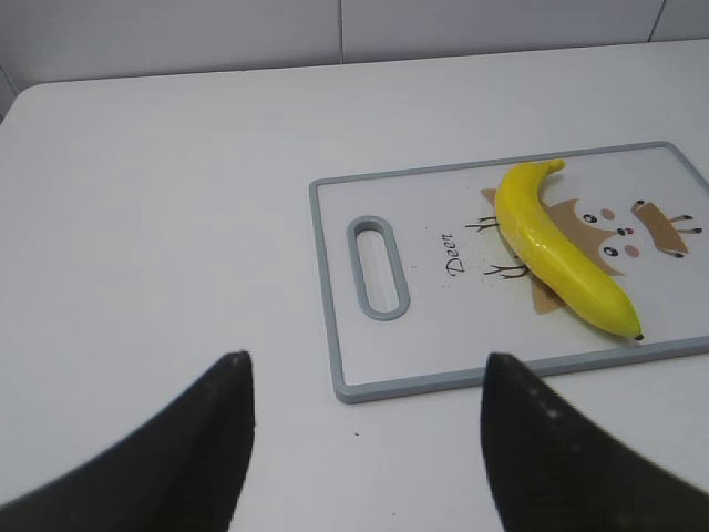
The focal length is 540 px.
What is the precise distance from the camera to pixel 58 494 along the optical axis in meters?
0.07

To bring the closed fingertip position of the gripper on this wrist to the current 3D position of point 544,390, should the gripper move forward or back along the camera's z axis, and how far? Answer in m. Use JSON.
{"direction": "back", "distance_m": 0.019}

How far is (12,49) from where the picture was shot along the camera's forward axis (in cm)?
63.1

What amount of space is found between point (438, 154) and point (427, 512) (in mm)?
341

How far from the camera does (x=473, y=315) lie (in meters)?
0.42

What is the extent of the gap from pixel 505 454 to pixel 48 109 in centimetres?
66.8

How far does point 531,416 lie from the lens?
101 millimetres

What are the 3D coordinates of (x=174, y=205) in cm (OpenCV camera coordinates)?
(-17.2, -4.1, 51.1)

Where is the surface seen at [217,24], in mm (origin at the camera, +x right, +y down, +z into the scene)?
(-164, -262, 641)

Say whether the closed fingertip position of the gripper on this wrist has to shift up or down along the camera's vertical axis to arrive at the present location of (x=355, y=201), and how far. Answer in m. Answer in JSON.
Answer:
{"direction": "up", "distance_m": 0.077}

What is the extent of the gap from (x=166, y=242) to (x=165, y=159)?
0.12m

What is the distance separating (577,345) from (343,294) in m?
0.18

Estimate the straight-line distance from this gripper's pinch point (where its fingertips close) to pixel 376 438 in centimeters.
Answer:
25.8

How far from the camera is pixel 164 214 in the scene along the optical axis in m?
0.50

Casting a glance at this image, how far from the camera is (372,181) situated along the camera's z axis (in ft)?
1.71

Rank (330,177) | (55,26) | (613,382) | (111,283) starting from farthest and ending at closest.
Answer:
(55,26) → (330,177) → (111,283) → (613,382)

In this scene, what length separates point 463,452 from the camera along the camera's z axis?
0.35m

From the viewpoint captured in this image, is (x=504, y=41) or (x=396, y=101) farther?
(x=504, y=41)

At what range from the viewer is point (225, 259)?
1.525 ft

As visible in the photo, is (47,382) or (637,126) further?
(637,126)

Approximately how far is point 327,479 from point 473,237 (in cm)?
23.2

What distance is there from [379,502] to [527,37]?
1.955 feet

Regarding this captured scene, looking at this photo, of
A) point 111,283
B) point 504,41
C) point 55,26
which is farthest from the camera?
point 504,41

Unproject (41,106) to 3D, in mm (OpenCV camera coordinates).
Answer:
(-360, -161, 624)

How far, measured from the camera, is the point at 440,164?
54.3 cm

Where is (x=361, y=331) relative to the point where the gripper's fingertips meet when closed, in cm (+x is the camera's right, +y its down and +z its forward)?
(0.1, 3.0, 28.9)

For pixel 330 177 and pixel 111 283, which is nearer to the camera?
pixel 111 283
